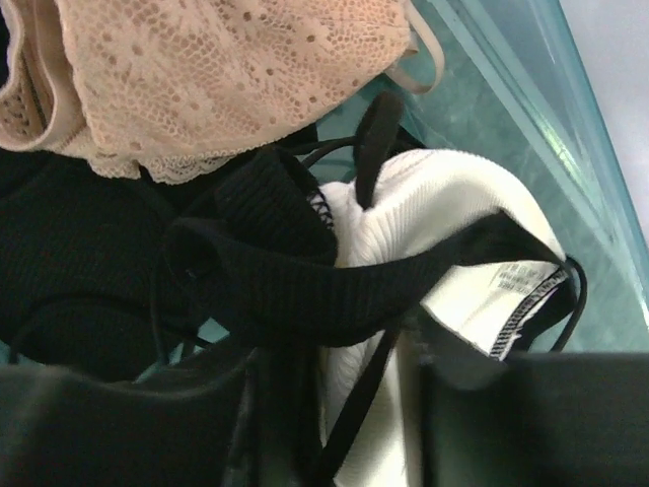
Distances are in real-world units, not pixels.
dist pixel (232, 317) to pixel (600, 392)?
0.081m.
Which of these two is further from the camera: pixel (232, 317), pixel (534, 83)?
Pixel (534, 83).
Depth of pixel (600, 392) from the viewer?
0.030m.
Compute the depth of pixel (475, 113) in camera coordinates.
0.243m.
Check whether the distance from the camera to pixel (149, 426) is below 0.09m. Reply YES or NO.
YES.
